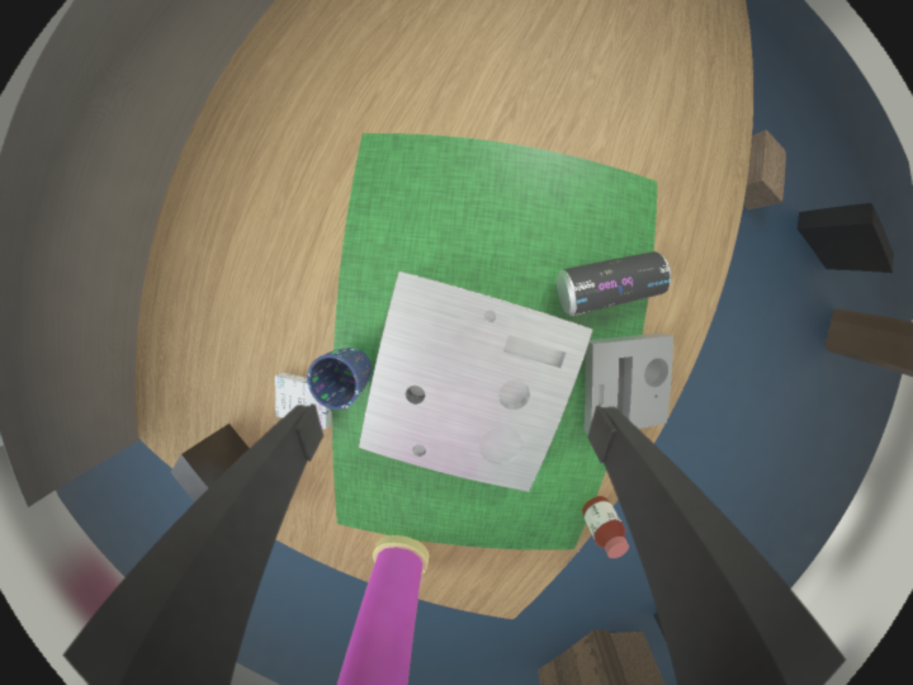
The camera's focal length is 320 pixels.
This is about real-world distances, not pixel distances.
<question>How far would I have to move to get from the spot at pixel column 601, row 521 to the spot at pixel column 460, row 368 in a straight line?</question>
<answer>Approx. 294 mm.</answer>
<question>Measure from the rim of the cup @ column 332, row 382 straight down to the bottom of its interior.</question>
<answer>Approx. 67 mm.</answer>
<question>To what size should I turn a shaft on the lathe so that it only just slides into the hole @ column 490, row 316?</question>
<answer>Approx. 12 mm.</answer>
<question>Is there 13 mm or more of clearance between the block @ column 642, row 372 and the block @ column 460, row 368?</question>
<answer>Yes.</answer>
